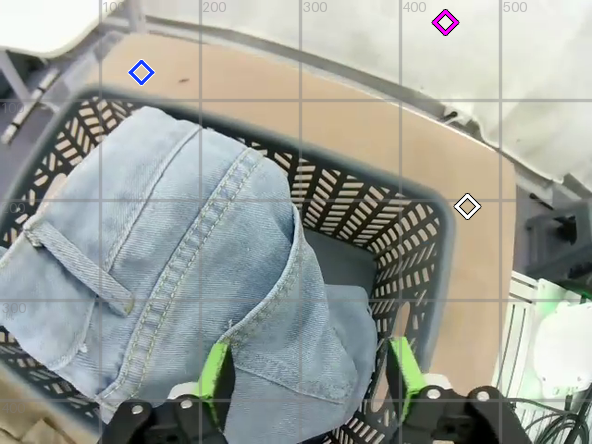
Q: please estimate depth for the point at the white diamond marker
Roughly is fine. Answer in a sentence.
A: The point at the white diamond marker has a depth from the camera of 369 mm.
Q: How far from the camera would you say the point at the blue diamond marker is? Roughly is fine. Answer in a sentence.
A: The point at the blue diamond marker sits 403 mm from the camera.
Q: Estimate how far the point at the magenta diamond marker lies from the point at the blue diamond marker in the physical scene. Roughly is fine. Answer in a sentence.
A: The segment joining the point at the blue diamond marker and the point at the magenta diamond marker has a length of 802 mm.
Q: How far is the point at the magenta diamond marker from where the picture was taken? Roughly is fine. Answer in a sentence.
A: The depth of the point at the magenta diamond marker is 747 mm.
